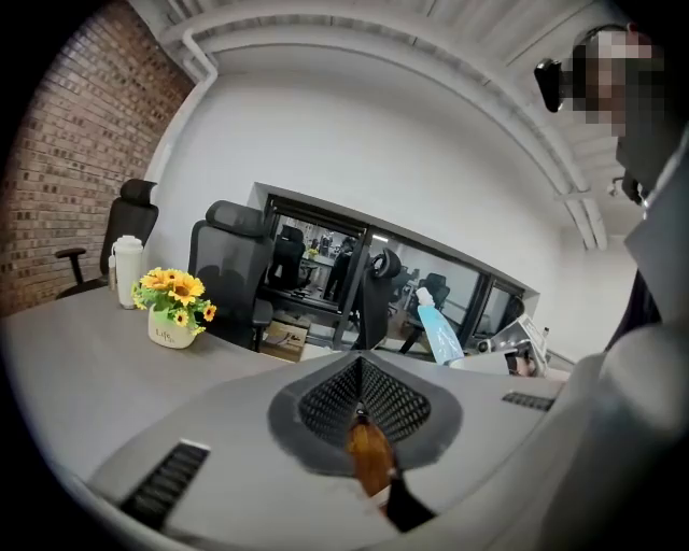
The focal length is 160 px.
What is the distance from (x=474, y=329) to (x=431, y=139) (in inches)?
84.48

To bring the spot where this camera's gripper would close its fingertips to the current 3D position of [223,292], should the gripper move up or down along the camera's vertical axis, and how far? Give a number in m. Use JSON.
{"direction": "down", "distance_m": 0.079}

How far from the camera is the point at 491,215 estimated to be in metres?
1.266

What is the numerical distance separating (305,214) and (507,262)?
6.780 feet

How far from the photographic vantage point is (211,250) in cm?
74.1

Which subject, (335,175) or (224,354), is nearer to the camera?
(224,354)

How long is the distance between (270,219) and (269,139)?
64.0cm

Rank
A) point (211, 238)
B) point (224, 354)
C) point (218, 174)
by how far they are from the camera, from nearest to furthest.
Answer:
1. point (224, 354)
2. point (211, 238)
3. point (218, 174)

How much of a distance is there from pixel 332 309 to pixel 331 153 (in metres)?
1.275

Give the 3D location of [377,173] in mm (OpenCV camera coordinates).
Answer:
(142, -698, 1081)

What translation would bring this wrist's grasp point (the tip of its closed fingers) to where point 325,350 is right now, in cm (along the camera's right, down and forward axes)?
(-31.8, 73.6, 134.3)

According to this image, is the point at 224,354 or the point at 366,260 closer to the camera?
the point at 224,354

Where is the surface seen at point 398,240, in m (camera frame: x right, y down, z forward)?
(0.377, -0.263, 1.449)

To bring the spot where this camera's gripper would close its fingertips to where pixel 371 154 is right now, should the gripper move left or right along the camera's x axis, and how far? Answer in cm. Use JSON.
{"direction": "right", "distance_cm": 9.7}

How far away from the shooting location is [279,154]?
95.9 centimetres

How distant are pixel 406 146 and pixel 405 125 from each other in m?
0.227

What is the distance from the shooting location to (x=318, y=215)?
4.155 feet

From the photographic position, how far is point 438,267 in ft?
5.239

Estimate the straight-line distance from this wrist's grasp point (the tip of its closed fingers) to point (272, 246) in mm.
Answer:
965

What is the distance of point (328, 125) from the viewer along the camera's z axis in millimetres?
981

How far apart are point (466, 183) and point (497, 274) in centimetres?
107.8

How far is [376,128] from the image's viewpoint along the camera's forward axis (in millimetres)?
1033

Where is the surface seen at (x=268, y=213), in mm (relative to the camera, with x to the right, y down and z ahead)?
(-758, -473, 1235)

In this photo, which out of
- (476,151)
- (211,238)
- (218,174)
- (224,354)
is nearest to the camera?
(224,354)

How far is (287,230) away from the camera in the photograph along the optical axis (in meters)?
1.357

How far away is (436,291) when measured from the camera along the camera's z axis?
5.402 feet
